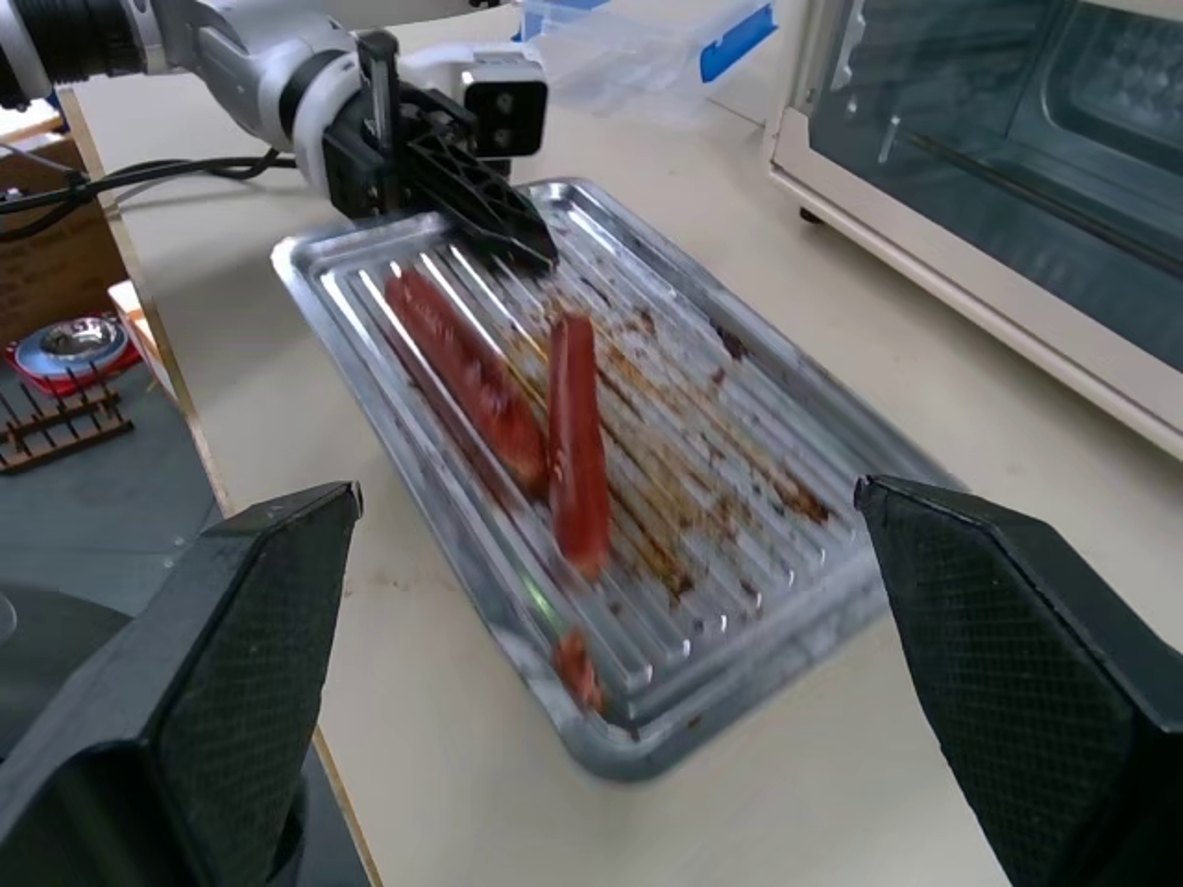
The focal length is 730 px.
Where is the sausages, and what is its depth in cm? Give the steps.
Position in the image: (561, 433)
Endpoints: (550, 448), (603, 443)
Apparent size = √((603 − 550)² + (448 − 443)²) = 53 px
True size ≈ 1.7 cm
Depth = focal length × true size / apparent size = 730 × 1.7 / 53 = 23.4 cm
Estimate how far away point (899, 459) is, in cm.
26.0
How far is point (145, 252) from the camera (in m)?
0.376
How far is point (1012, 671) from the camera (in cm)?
6.8
